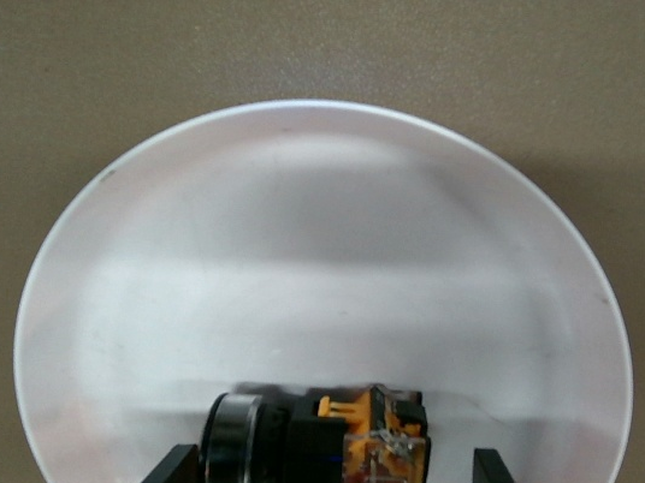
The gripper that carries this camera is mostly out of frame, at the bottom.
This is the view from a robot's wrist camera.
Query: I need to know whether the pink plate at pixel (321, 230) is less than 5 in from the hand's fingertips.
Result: yes
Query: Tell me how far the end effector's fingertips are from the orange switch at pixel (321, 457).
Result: 3.1 cm
